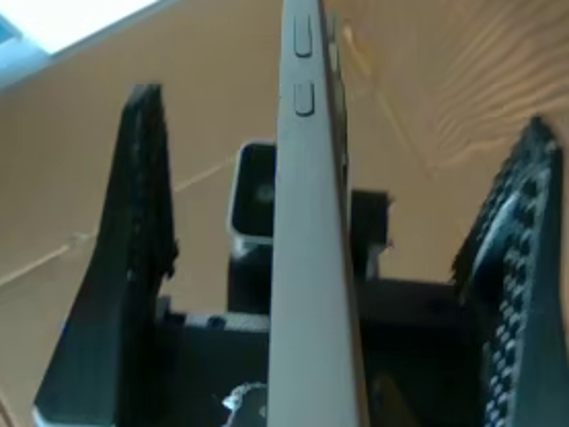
1. Judging by depth only, is the spot at pixel [559, 218] nearer to the viewer than the spot at pixel [210, 76]?
A) Yes B) No
A
2. Need the farther of the spot at pixel [366, 120] and the spot at pixel [352, 407] from the camera.
A) the spot at pixel [366, 120] B) the spot at pixel [352, 407]
A
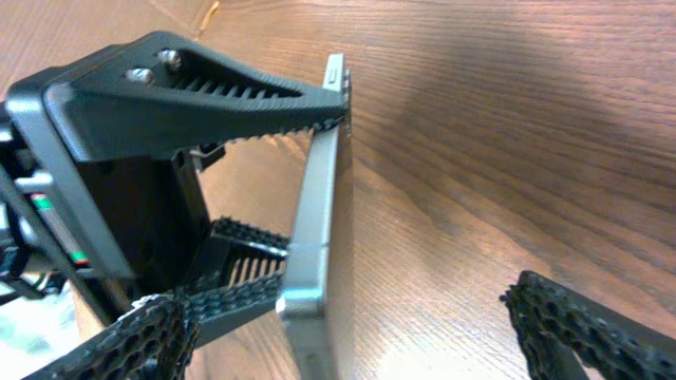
3. Judging by depth only, is the spot at pixel [133, 86] nearer to the viewer than the spot at pixel [333, 301]?
A) No B) Yes
A
4. Need the farther of the spot at pixel [323, 245] and the spot at pixel [275, 157] from the camera.
A) the spot at pixel [323, 245] B) the spot at pixel [275, 157]
B
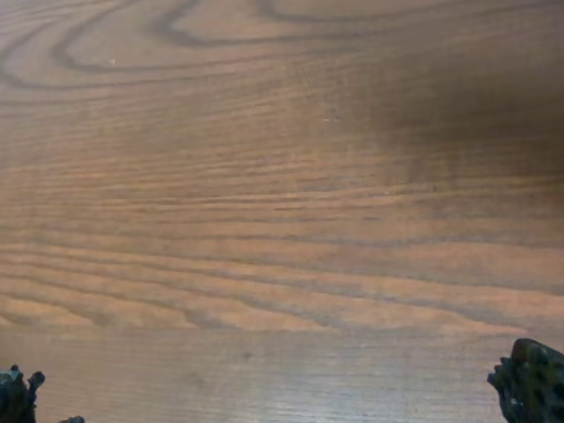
5. Need the farther of the spot at pixel [201, 367] and the spot at pixel [10, 214] from the camera.
A) the spot at pixel [10, 214] B) the spot at pixel [201, 367]
A
